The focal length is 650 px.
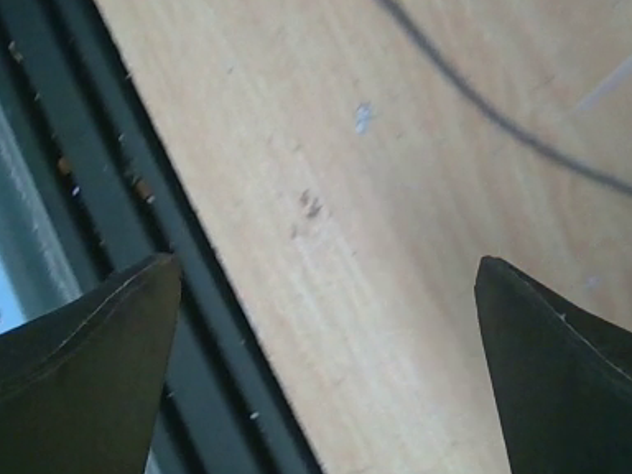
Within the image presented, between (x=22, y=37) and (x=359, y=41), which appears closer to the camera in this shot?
(x=359, y=41)

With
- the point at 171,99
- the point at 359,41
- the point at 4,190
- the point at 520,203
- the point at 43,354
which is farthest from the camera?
the point at 4,190

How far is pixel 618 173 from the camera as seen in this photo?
0.21 metres

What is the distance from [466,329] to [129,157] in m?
0.16

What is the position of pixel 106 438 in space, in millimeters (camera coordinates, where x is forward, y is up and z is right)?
(109, -33, -34)

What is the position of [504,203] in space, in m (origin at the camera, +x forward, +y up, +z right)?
(0.224, 0.012, 0.066)

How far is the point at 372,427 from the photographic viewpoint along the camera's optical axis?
241mm

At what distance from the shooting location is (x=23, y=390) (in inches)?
3.23

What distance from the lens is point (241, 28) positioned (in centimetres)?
26.1

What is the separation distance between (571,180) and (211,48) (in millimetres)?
152

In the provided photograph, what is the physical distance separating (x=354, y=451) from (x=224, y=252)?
91 mm

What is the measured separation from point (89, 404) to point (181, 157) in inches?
7.03

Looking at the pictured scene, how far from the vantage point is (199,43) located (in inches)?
10.54

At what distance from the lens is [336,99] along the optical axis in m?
0.25

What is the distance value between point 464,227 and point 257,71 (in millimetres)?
104

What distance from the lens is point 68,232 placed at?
0.933 ft

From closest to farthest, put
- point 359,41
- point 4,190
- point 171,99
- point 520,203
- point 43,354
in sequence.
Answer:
point 43,354
point 520,203
point 359,41
point 171,99
point 4,190

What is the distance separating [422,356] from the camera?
23.4 centimetres

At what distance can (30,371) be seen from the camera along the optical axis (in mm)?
85

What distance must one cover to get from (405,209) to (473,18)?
74 mm

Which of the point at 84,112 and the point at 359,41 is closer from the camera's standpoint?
the point at 359,41

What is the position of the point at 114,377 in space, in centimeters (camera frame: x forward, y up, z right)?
(11.2, -2.4, -3.4)
